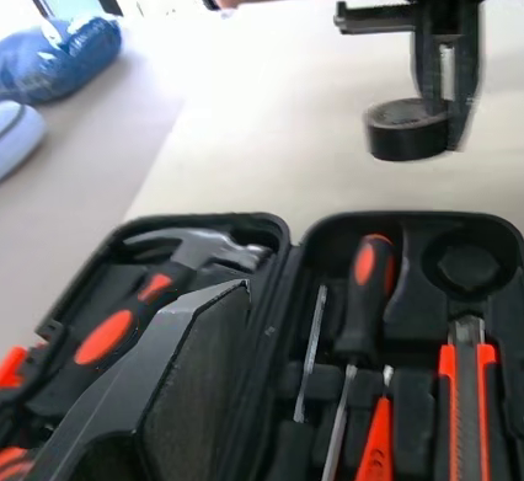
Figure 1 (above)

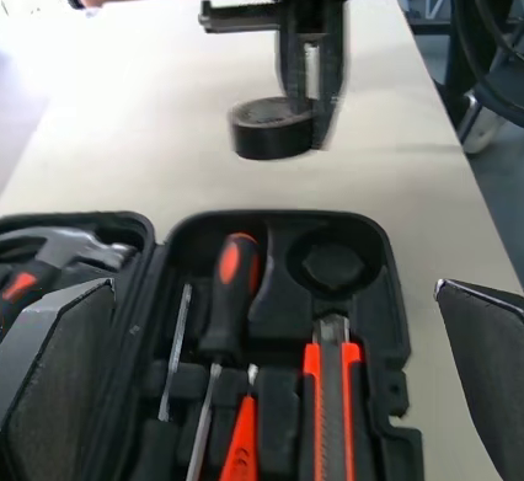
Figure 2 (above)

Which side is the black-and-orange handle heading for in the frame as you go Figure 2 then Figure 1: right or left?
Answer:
right
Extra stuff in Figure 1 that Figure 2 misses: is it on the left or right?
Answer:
left
